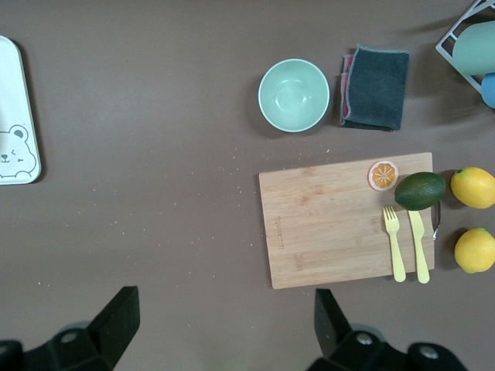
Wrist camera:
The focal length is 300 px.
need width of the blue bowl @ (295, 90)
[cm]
12.0 centimetres
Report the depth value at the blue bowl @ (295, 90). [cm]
53.8 centimetres
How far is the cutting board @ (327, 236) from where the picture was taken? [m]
0.585 metres
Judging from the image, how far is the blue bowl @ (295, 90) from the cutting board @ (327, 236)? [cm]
28.2 centimetres
